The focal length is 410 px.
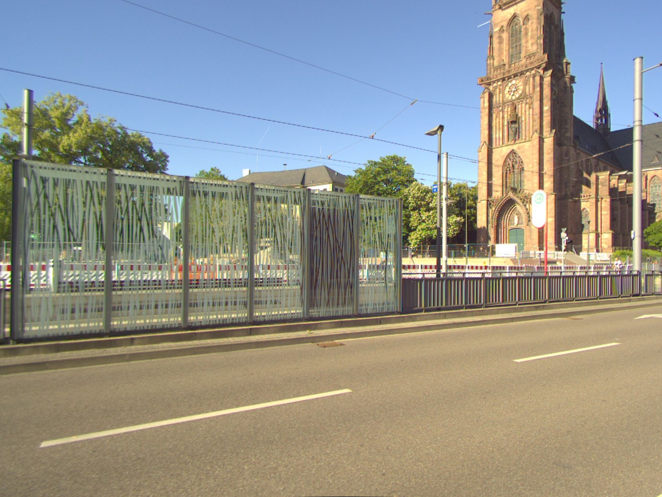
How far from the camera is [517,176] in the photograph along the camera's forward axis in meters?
69.6

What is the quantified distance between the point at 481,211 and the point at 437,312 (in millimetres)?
66070

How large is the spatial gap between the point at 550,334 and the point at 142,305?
782 cm

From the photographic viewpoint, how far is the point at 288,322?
8288 mm

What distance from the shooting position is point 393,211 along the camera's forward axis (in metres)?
9.64

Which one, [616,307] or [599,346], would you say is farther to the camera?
[616,307]

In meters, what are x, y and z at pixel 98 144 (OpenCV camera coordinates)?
(-29.55, -12.75, 53.26)

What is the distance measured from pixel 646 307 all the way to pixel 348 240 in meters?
10.5

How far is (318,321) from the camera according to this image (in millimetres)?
8535

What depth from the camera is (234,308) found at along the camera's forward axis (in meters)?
7.79

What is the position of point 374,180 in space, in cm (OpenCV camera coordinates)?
(743, -1102, 6911)

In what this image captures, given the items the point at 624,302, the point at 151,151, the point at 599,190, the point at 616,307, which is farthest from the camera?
the point at 599,190

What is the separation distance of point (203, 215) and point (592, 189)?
76808mm

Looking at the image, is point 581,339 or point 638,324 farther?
point 638,324

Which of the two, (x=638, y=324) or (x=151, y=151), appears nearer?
(x=638, y=324)

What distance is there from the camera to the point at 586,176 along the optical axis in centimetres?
7396

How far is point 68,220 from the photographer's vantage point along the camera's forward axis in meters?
6.61

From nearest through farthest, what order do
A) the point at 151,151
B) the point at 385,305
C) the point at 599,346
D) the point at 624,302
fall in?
the point at 599,346
the point at 385,305
the point at 624,302
the point at 151,151

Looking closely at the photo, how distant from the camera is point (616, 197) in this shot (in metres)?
70.7

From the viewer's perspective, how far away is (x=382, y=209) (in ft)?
31.0

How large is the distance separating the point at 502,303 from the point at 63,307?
33.6 ft

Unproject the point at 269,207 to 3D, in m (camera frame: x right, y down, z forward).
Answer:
(-1.22, -0.78, 8.16)

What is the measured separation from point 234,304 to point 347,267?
2.60m
